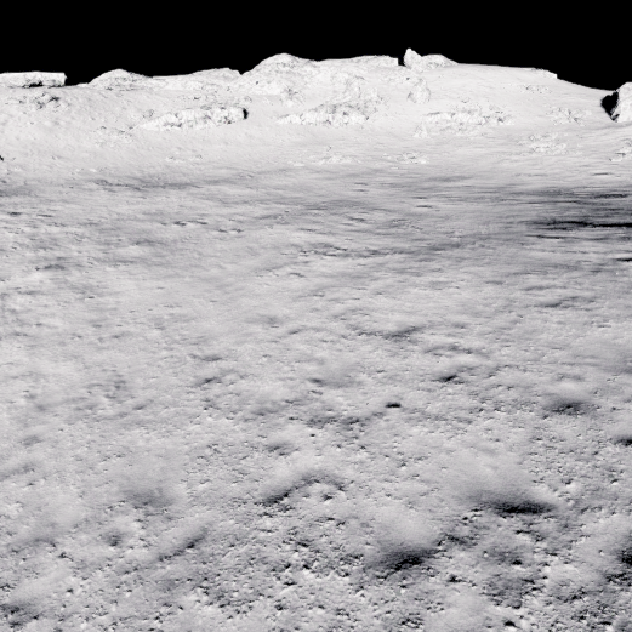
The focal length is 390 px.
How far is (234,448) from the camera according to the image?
786cm

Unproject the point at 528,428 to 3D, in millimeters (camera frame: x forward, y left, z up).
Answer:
(6671, -3678, -1931)

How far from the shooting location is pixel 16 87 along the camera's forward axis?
47.8 meters

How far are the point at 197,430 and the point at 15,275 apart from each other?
14.0 m

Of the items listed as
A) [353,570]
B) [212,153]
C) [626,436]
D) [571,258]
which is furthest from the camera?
[212,153]

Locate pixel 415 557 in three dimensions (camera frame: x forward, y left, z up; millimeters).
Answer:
(5294, -1331, -3183)

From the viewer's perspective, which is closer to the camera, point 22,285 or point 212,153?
point 22,285

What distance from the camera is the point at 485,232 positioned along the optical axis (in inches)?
645

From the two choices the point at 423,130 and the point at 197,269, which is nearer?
the point at 197,269

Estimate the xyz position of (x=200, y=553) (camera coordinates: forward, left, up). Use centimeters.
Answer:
(610, 170, -352)

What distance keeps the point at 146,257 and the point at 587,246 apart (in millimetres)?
18039

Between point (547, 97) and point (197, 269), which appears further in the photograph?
point (547, 97)

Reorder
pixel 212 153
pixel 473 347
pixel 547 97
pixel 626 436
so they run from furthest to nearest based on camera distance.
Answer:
1. pixel 547 97
2. pixel 212 153
3. pixel 473 347
4. pixel 626 436

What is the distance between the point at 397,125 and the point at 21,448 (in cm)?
4888

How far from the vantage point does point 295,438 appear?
776 centimetres

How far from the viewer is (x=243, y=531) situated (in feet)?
20.5

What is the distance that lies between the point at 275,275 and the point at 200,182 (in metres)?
22.7

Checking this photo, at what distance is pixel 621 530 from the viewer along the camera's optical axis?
493cm

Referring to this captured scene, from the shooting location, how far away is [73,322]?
45.2ft

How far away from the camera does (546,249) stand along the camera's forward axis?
13.6 meters

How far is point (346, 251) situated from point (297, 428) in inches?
388

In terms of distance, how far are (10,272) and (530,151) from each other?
42.9 metres

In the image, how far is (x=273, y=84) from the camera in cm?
5630
